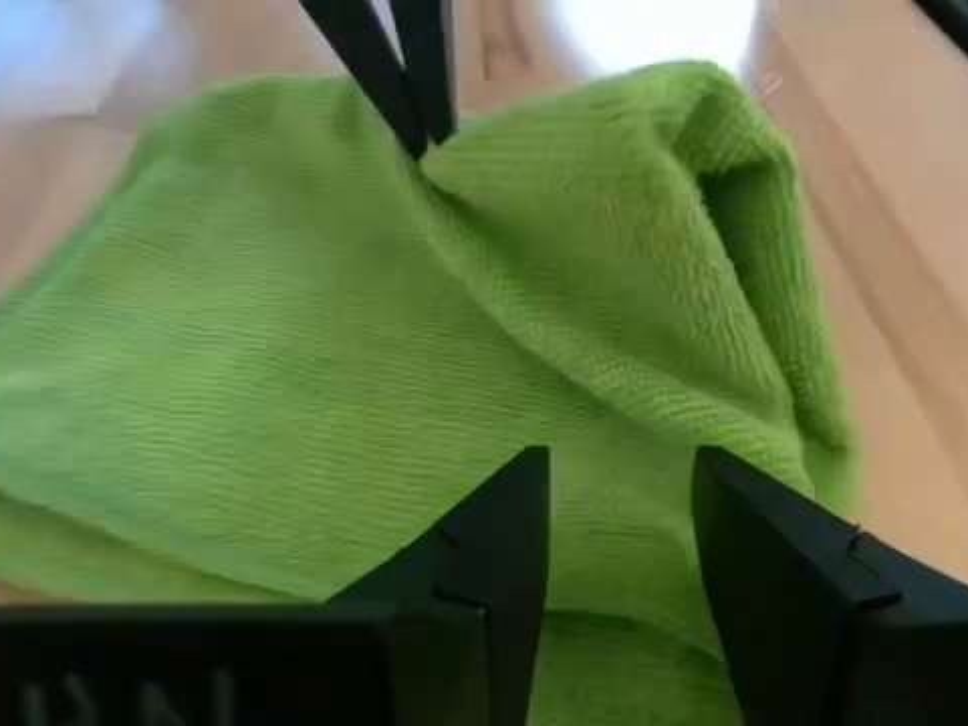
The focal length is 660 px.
Is the green cloth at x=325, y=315 to the gripper's left or to its right?
=> left
Along the gripper's pointing direction, how far is the fingertip plane from the green cloth (meters)?
=> around 0.065 m
